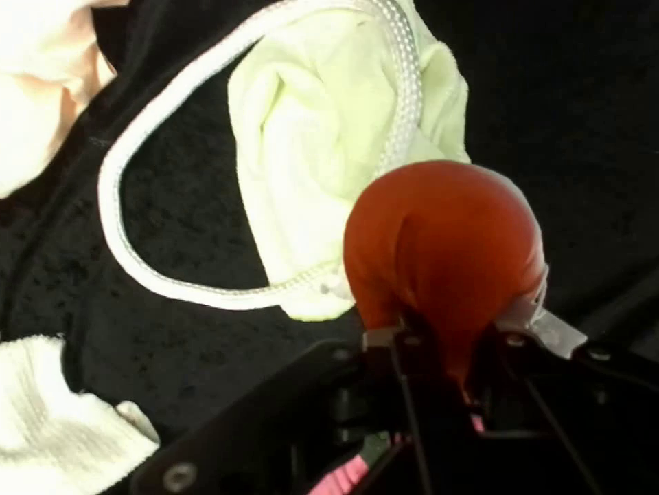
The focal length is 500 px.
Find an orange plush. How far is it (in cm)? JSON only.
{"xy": [443, 243], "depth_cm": 14.6}
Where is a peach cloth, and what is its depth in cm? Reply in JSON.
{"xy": [7, 69], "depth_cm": 31.1}
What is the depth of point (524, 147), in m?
0.337
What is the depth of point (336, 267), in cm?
31.2
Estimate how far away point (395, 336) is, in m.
0.129
